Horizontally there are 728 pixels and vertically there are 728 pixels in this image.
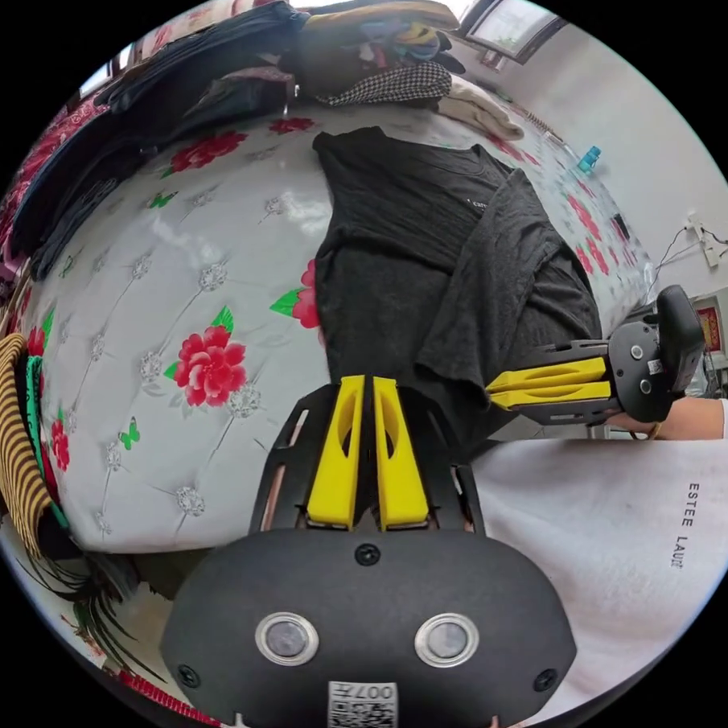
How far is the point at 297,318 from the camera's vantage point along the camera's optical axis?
0.23m

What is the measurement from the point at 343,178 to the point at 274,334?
0.761 feet

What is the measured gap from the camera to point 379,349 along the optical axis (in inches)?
8.85

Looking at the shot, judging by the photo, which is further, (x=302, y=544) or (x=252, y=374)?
(x=252, y=374)

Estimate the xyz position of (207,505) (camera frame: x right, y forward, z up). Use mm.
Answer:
(-165, 172, -142)

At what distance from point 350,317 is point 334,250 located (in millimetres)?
79

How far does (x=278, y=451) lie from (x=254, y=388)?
14.9cm

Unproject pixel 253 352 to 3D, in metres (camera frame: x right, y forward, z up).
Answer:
(-0.111, 0.213, 0.012)

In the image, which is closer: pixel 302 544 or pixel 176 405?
pixel 302 544

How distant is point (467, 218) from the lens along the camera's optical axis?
0.29 meters

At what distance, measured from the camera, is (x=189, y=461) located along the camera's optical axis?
0.580 ft

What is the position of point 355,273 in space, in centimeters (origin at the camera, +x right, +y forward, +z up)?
(-0.9, 23.8, 9.9)

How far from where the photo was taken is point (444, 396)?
231mm

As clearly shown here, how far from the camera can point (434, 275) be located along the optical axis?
0.26 meters

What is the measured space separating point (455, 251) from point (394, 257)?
0.09 meters

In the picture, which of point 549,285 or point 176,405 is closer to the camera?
point 176,405

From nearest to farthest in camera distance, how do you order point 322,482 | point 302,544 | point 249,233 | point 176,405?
point 302,544, point 322,482, point 176,405, point 249,233

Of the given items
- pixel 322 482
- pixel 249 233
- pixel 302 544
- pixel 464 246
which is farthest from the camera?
pixel 464 246

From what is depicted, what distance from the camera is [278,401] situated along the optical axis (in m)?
0.21

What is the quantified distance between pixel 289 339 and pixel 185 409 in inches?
5.29

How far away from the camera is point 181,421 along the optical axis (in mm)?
185

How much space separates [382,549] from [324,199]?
1.129ft

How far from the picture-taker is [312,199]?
0.831ft
